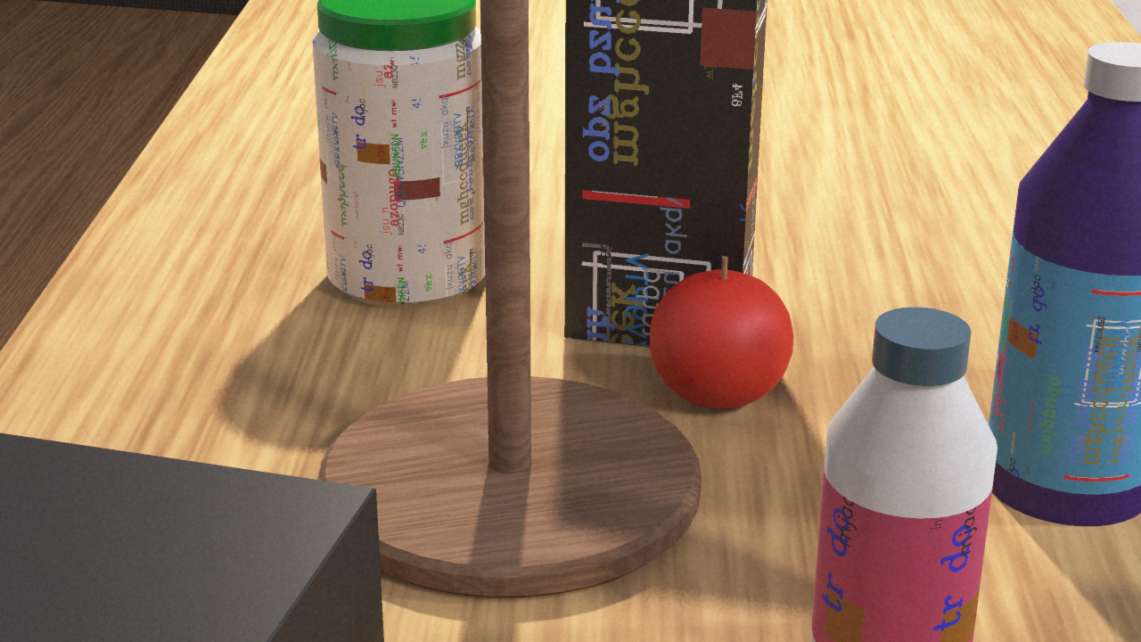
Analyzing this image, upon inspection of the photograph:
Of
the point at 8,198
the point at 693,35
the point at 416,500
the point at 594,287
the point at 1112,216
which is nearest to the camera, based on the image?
the point at 1112,216

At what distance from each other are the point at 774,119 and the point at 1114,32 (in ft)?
1.082

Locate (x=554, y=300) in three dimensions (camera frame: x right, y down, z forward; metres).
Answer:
(-0.008, -0.010, 0.885)

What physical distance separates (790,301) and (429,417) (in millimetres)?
223

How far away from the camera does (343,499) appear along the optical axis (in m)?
0.587

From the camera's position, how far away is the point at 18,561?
55.4 cm

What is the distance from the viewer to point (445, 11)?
0.823 metres

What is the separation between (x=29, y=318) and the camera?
86.4 cm

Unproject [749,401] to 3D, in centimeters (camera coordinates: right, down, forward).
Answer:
(7.8, 3.5, 77.3)

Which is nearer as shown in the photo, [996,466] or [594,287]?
[996,466]

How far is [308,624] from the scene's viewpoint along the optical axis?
0.548 m

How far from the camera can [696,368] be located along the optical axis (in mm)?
757

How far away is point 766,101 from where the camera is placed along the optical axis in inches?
45.52

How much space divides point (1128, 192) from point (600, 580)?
24.1 centimetres

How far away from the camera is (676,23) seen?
0.767m

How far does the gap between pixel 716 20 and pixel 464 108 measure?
0.141 m

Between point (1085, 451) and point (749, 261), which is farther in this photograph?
point (749, 261)
